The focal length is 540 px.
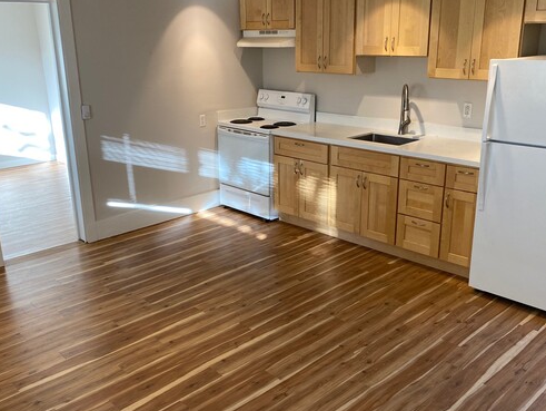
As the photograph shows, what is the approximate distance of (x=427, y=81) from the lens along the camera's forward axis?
4507mm

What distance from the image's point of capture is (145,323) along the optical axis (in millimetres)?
3481

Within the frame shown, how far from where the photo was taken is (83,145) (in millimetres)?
4651

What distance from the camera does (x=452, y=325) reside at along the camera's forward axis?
3.41 metres

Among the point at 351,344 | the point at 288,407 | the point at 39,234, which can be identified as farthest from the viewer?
the point at 39,234

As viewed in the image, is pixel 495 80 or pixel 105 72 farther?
pixel 105 72

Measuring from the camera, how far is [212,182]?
5.76 m

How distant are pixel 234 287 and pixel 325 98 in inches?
90.4

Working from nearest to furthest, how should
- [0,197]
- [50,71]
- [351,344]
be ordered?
[351,344] → [0,197] → [50,71]

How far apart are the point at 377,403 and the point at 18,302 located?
2.57 m

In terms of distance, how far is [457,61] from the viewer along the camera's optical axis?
13.0 feet

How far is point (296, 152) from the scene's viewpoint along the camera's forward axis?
491 cm

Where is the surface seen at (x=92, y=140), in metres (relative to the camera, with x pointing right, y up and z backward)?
(-1.58, 0.56, -4.71)

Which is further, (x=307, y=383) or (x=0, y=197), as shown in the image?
(x=0, y=197)

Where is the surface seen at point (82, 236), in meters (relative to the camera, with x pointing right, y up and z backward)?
(-1.73, -0.28, -4.88)

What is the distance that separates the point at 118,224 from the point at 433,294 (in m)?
2.89

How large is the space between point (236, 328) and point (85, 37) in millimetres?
2776

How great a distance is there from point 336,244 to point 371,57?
168cm

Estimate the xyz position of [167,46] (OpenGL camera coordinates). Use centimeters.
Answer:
(-99, 148, -505)

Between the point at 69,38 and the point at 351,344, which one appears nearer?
the point at 351,344

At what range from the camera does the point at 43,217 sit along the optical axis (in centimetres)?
546

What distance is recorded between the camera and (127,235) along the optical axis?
5.06 metres

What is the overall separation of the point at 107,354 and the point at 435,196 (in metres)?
2.51
